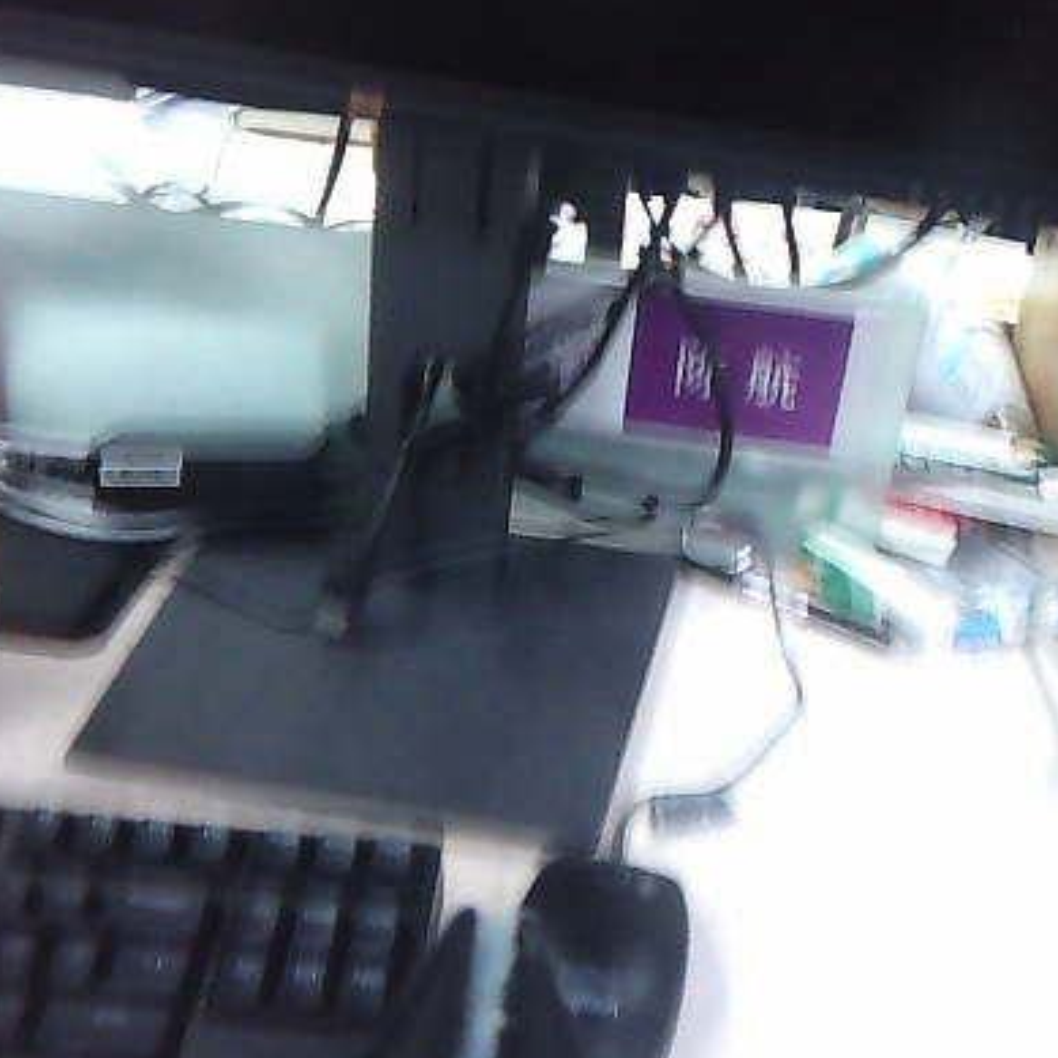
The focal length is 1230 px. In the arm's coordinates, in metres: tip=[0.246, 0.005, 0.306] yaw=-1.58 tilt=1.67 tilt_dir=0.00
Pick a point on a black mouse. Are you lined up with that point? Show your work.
Black mouse: pixel (599, 977)
Where the gripper would land if lowered straight down: below the image
Error right in the image ≈ 0.021 m
Error up in the image ≈ 0.231 m
Image right, in the arm's axes = (cos(yaw), sin(yaw)) = (cos(-1.58), sin(-1.58)) = (-0.009, -1.000)
Image up, in the arm's axes = (-sin(yaw), cos(yaw)) = (1.000, -0.009)
Move = error right * image right + error up * image up = 0.021 * (-0.009, -1.000) + 0.231 * (1.000, -0.009) = (0.231, -0.023) m
Target = tip + move = (0.246, 0.005) + (0.231, -0.023) = (0.477, -0.018) m
Length of the move = sqrt(0.231^2 + (-0.023)^2) = 0.232 m
Lined up (within 0.02 m)? 0.232 >= 0.02, so no
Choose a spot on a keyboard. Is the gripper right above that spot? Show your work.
Keyboard: pixel (20, 936)
Where the gripper would land if lowered straight down: below the image
Error right in the image ≈ -0.165 m
Error up in the image ≈ 0.226 m
Image right, in the arm's axes = (cos(yaw), sin(yaw)) = (cos(-1.58), sin(-1.58)) = (-0.009, -1.000)
Image up, in the arm's axes = (-sin(yaw), cos(yaw)) = (1.000, -0.009)
Move = error right * image right + error up * image up = -0.165 * (-0.009, -1.000) + 0.226 * (1.000, -0.009) = (0.227, 0.163) m
Target = tip + move = (0.246, 0.005) + (0.227, 0.163) = (0.473, 0.168) m
Length of the move = sqrt(0.227^2 + 0.163^2) = 0.279 m
Lined up (within 0.02 m)? 0.279 >= 0.02, so no
